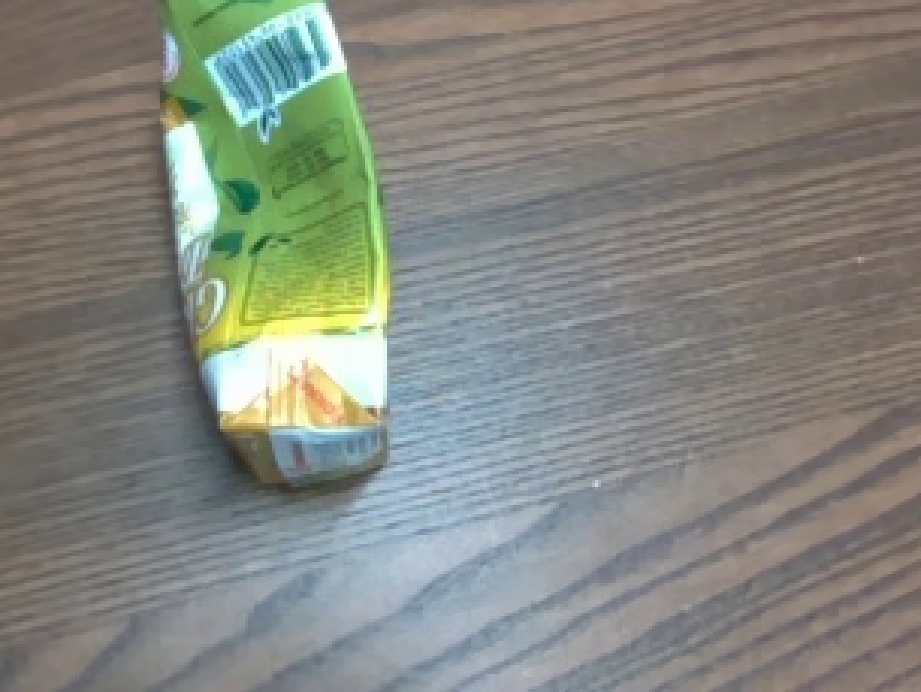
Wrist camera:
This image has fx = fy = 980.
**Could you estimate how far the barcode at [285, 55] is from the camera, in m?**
Around 0.239 m

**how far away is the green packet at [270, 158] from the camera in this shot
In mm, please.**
Around 239 mm

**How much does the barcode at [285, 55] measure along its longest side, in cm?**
Around 3.1 cm

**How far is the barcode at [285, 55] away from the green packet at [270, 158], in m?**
Around 0.025 m

